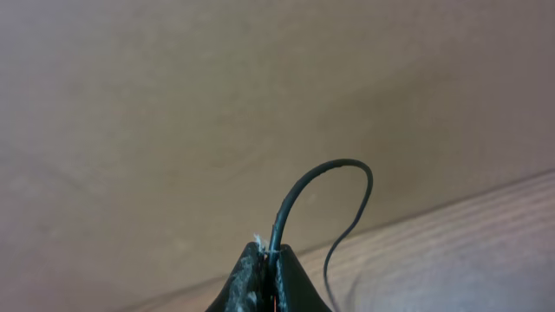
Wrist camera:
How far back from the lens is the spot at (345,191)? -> 32.1 centimetres.
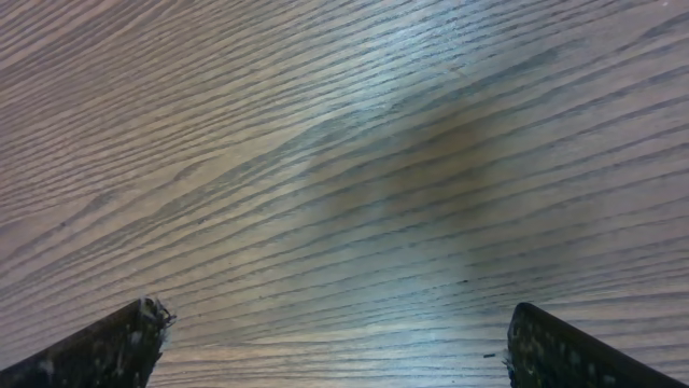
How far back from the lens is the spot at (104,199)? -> 22.8 centimetres.
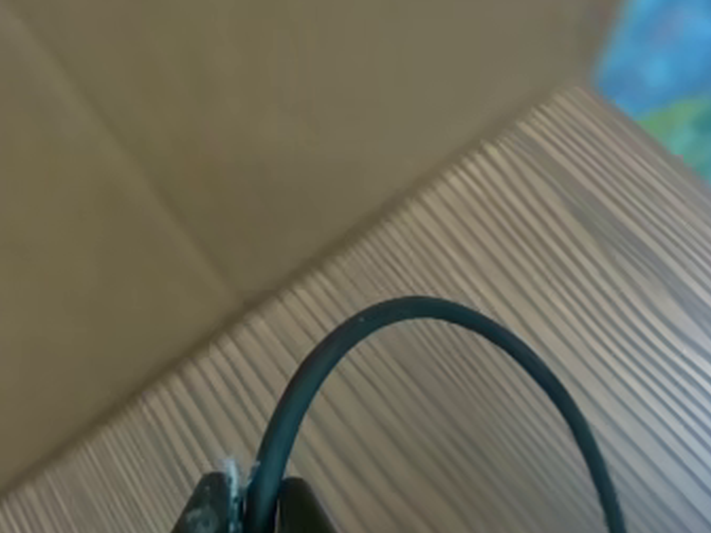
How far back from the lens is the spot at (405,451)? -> 28.9 centimetres.
